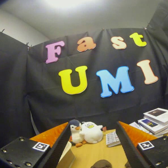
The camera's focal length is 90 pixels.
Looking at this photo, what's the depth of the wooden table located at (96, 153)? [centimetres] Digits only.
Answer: 39.0
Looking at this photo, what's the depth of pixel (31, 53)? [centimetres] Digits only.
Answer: 111.9
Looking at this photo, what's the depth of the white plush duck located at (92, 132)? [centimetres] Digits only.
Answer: 53.2
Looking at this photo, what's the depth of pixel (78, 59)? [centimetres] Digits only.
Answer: 102.9
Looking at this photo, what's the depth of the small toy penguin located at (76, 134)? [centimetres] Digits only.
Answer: 54.0
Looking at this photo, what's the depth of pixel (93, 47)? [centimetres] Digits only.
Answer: 101.8
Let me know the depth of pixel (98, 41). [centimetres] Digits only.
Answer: 101.8
